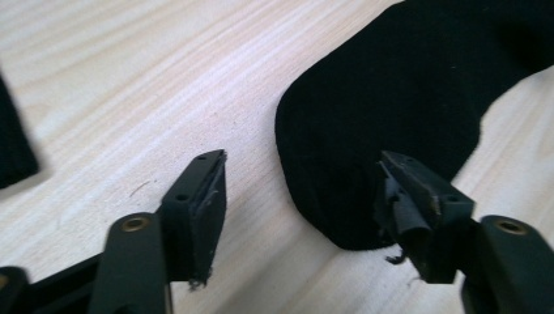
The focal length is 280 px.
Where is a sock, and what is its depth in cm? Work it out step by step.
Location: (397, 94)
Endpoints: (352, 38), (472, 151)
Apparent size = sqrt((472 - 352)**2 + (151 - 38)**2) = 165 px
Real size ~ 8.5 cm
Distance = focal length * real size / apparent size = 280 * 8.5 / 165 = 14.4 cm
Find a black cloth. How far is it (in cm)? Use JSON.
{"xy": [17, 160], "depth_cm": 11.2}
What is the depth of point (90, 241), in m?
0.110
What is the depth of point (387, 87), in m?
0.139
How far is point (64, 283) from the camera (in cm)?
5.9
